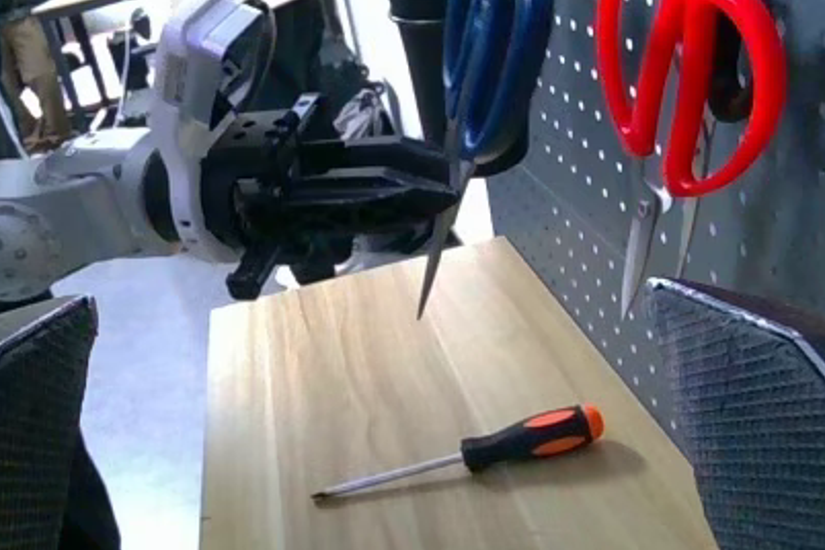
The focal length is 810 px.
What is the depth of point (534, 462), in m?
0.481
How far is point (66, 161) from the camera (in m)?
0.389
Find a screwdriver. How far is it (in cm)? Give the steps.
Pixel: (559, 431)
Opposite edges: (315, 492), (602, 421)
Size in the image = √((602 − 315)² + (492 − 421)²) = 296 px
Actual size ≈ 17.8 cm
Distance from the camera = focal length × actual size / size in the image = 810 × 17.8 / 296 = 48.7 cm
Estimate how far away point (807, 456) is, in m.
0.072
